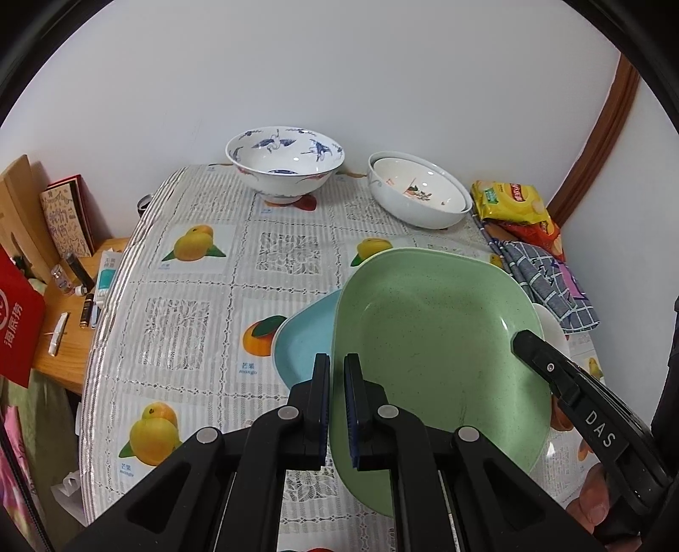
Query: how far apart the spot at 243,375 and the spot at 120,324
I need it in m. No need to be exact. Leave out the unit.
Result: 0.16
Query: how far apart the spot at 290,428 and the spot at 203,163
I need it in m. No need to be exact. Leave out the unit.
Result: 0.52
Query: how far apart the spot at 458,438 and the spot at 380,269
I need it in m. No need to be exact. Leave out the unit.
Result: 0.10
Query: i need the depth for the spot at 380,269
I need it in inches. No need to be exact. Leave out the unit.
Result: 6
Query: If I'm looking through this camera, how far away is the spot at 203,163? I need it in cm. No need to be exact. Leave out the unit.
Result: 42
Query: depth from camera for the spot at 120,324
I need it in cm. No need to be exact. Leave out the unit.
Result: 22
